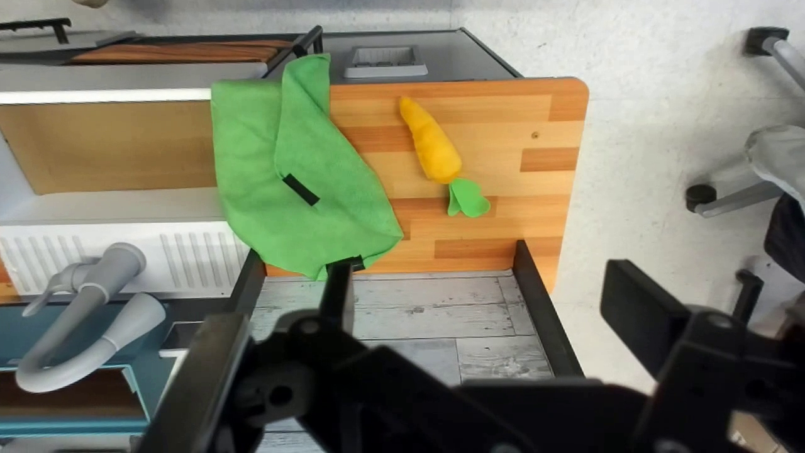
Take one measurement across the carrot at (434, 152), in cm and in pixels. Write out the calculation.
Actual size ≈ 16.5 cm
Endpoints: (401, 98), (474, 217)
Size in the image = √((474 − 401)² + (217 − 98)²) = 140 px
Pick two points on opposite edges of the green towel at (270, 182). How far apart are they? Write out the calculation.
Actual size ≈ 17.8 cm
Endpoints: (221, 203), (355, 148)
Size in the image = √((355 − 221)² + (203 − 148)²) = 145 px
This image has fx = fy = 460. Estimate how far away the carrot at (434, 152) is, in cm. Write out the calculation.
Distance = focal length × actual size / size in the image = 460 × 16.5 / 140 = 54.2 cm
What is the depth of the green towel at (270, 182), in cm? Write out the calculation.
Distance = focal length × actual size / size in the image = 460 × 17.8 / 145 = 56.5 cm
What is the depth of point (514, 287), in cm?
60.0
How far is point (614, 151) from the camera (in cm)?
112.8
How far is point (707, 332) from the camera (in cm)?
11.1
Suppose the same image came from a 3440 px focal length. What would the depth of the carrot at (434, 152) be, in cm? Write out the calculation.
Distance = focal length × actual size / size in the image = 3440 × 16.5 / 140 = 405.4 cm
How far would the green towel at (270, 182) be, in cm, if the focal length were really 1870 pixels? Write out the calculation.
Distance = focal length × actual size / size in the image = 1870 × 17.8 / 145 = 229.6 cm
